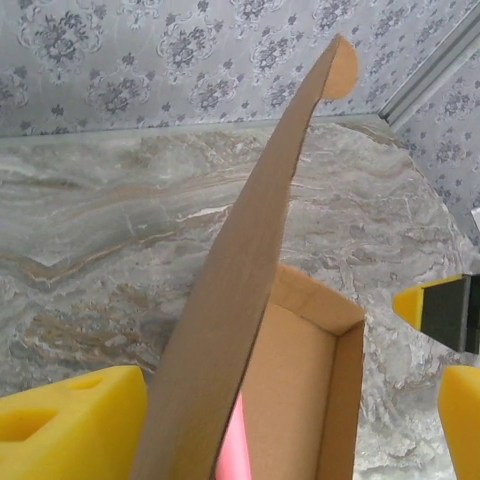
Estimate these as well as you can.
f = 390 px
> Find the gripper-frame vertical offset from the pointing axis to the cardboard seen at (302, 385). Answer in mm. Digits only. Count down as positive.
217
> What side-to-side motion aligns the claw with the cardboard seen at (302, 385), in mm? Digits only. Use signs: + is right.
12
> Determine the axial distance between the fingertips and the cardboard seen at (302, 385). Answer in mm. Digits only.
212
